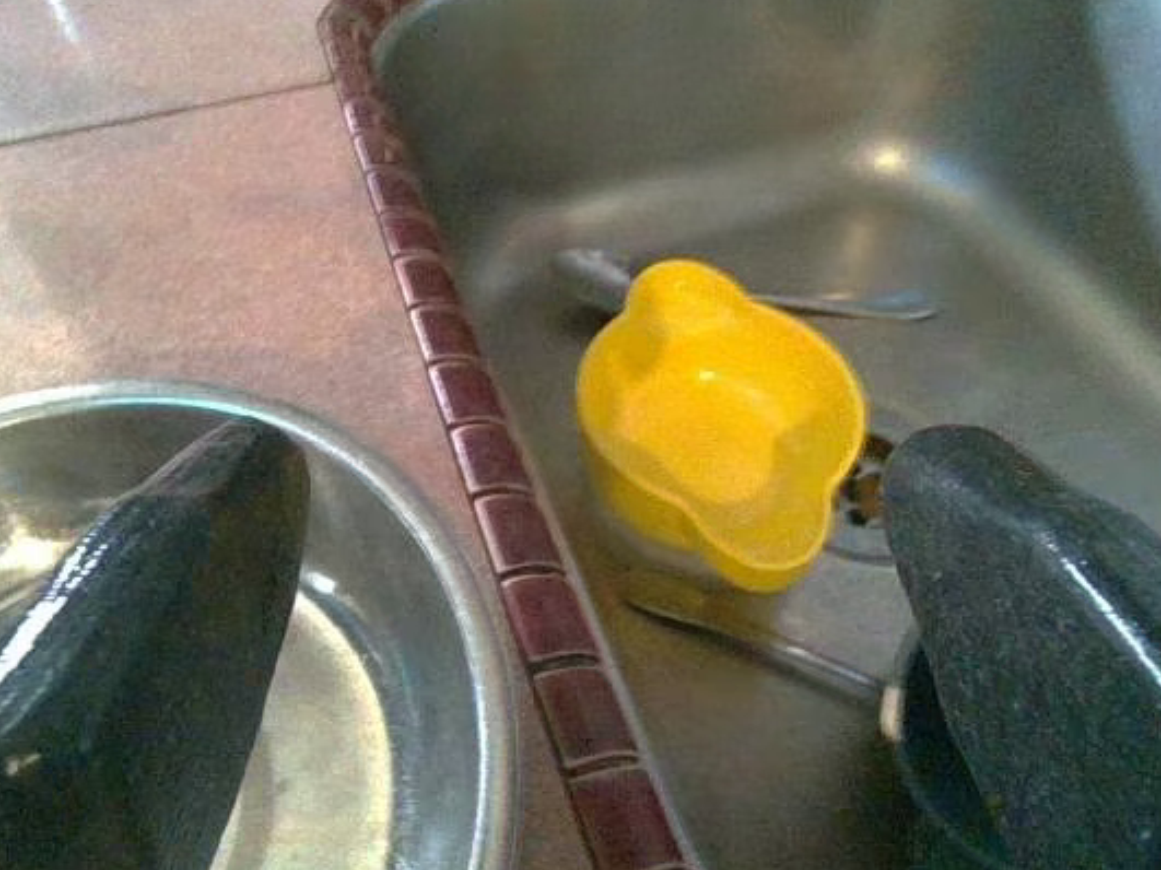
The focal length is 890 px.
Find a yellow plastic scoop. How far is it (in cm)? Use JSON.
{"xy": [724, 414], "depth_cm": 36.7}
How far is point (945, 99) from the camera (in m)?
0.432
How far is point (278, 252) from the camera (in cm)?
24.0
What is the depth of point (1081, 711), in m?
0.067
